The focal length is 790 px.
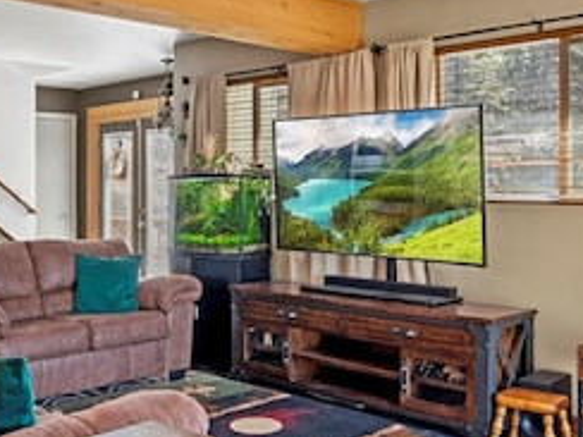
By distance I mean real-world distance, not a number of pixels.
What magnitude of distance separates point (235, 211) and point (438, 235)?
5.48ft

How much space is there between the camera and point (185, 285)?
5388mm

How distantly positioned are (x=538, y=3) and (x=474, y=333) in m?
1.86

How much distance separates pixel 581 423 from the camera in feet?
13.2

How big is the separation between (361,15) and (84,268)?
2555 millimetres

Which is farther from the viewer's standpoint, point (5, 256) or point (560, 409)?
point (5, 256)

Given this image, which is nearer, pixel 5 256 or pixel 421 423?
pixel 421 423

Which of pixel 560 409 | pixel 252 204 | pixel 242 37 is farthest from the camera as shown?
pixel 252 204

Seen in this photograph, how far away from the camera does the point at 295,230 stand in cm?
509

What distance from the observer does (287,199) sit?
511 centimetres

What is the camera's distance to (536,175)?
14.7ft

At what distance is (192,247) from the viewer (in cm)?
575

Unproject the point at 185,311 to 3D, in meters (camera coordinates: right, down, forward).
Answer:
(-0.74, 0.63, 5.40)

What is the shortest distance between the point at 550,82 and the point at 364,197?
1.21 m

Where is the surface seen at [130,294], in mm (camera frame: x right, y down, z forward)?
(-1102, 512, 5313)

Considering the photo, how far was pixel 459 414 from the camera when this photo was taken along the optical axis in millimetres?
4150

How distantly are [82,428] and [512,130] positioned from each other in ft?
10.6

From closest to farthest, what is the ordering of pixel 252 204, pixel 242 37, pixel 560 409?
pixel 560 409, pixel 242 37, pixel 252 204

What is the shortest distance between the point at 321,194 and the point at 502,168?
1.08m

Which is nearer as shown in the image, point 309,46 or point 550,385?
point 550,385

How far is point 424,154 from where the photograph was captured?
4425 millimetres

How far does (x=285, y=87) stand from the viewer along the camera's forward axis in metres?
5.80

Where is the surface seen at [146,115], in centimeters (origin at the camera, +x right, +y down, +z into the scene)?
(-158, -112, 844)
